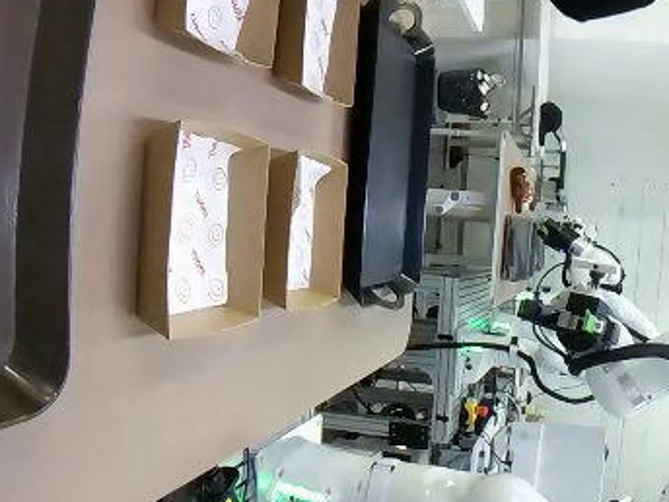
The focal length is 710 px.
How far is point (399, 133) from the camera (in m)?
0.980
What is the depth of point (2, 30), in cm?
28.9
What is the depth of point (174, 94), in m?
0.457
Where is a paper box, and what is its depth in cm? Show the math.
Pixel: (203, 201)
Edges: (197, 335), (209, 125)
Apparent span = sqrt((209 - 197)**2 + (335 - 125)**2) = 210 px
Real span ~ 15.6 cm
Depth = focal length * real span / apparent span = 710 * 15.6 / 210 = 52.7 cm
